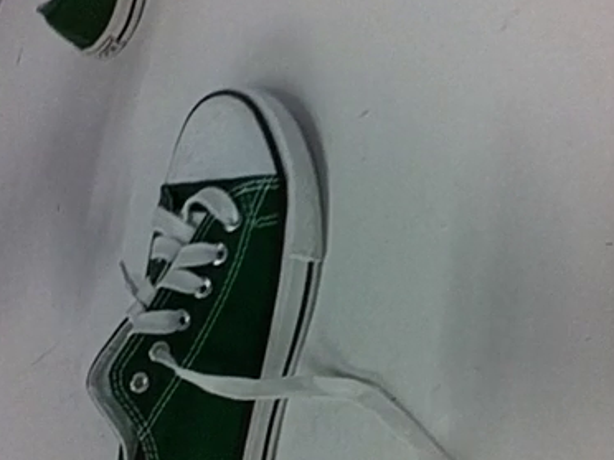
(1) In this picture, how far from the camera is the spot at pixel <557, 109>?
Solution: ~0.222 m.
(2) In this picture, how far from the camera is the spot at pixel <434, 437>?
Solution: ~0.221 m.
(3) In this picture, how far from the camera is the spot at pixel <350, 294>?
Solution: ~0.261 m.
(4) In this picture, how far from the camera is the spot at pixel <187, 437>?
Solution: ~0.248 m.
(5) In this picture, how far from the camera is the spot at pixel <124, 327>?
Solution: ~0.250 m.
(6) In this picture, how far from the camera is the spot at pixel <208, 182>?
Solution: ~0.271 m.
